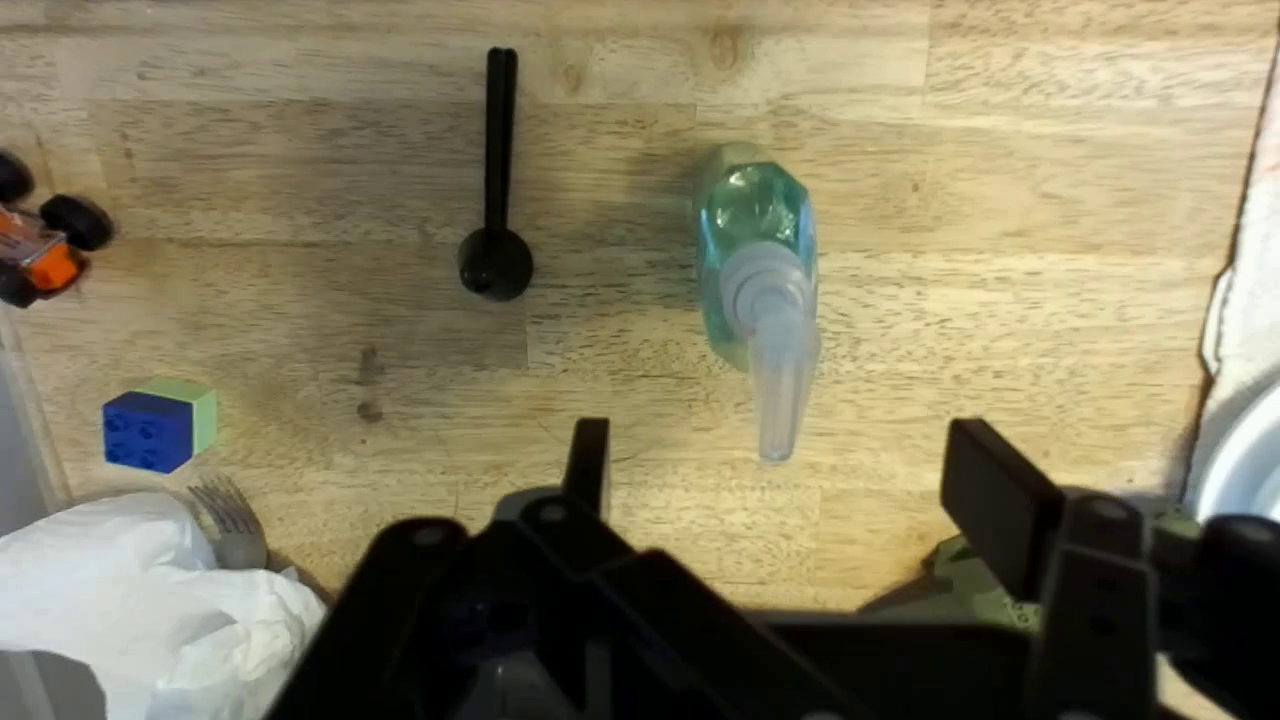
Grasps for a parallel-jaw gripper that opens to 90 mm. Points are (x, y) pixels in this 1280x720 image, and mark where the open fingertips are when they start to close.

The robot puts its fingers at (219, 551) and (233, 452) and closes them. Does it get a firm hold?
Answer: No

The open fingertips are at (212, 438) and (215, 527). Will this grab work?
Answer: No

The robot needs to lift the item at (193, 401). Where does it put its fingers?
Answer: [[182, 358], [183, 475]]

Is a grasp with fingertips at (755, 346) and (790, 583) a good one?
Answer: No

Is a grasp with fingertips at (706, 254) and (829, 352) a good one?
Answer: No

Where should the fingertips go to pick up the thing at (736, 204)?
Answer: [[688, 306], [851, 302]]

